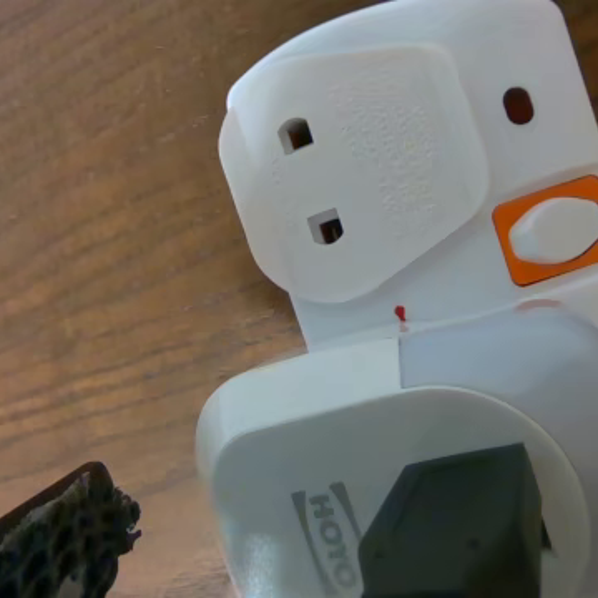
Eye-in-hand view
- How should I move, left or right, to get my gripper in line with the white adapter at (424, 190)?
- Right.
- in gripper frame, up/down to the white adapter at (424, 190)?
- Up 1.9 inches.
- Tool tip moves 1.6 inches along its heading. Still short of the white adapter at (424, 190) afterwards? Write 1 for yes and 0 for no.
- 0
